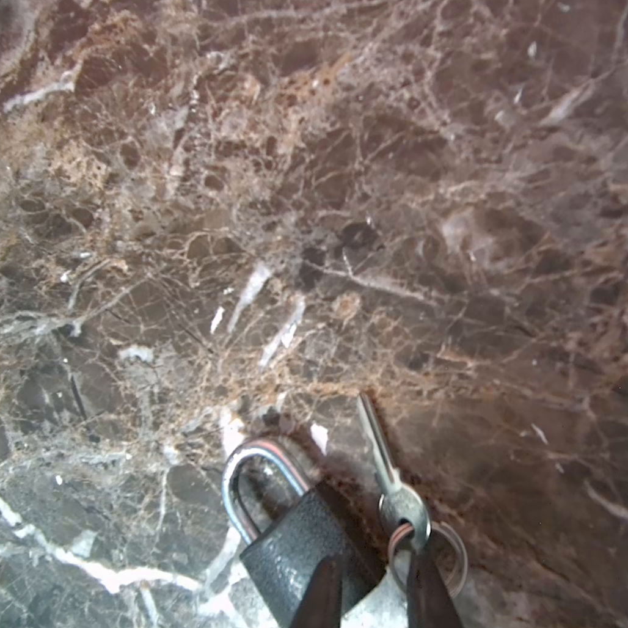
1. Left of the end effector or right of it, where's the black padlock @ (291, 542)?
Left.
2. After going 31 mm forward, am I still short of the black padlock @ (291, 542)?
No.
